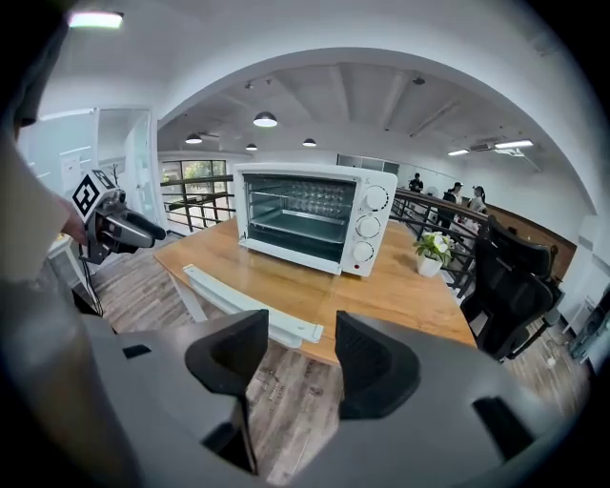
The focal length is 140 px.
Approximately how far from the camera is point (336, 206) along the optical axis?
0.556 meters

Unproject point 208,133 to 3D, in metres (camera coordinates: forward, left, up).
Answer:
(3.911, 3.507, 3.884)

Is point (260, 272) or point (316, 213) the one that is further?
point (316, 213)

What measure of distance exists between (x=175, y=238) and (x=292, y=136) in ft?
17.546

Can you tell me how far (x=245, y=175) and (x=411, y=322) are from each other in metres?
0.574

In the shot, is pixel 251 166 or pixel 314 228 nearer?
pixel 251 166

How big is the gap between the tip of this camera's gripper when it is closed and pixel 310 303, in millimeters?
208

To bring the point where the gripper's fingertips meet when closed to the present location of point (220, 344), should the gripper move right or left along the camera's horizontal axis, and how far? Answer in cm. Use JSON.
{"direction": "left", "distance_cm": 2.9}

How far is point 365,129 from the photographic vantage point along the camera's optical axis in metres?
4.333

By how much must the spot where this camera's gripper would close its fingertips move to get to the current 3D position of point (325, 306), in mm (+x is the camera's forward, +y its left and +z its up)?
(186, -51, -88)

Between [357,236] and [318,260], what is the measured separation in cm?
12.9

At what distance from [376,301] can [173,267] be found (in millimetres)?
574

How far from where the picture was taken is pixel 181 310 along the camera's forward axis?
3.060 ft

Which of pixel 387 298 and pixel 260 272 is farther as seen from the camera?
pixel 260 272

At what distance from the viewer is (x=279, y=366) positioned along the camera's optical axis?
0.719 metres

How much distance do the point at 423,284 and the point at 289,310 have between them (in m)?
0.411

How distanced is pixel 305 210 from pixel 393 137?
19.992 feet

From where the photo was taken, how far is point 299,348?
20.9cm

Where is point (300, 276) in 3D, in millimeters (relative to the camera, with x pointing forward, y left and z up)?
(374, 12, -95)

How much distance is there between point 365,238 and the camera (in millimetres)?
312

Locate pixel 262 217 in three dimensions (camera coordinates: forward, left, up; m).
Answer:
(0.503, 0.153, 0.084)

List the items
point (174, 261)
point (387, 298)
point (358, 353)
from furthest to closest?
point (174, 261)
point (387, 298)
point (358, 353)

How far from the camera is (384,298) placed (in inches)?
12.46

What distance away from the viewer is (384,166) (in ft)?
15.856

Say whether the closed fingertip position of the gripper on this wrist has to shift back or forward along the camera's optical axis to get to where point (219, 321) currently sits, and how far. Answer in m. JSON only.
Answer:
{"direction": "back", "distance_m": 0.044}

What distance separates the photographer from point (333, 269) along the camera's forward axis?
373 millimetres

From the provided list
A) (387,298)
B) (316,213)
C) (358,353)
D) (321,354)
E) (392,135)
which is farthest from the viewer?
(392,135)
